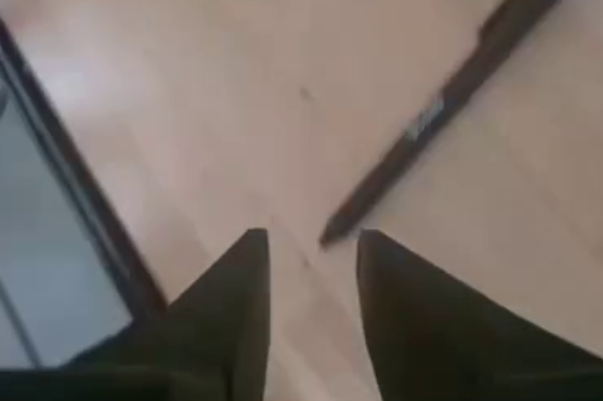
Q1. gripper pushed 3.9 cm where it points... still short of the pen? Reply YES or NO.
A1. YES

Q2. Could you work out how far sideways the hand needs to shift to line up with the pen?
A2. Right 5.6 cm

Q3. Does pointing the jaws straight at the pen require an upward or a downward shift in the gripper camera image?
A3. Up

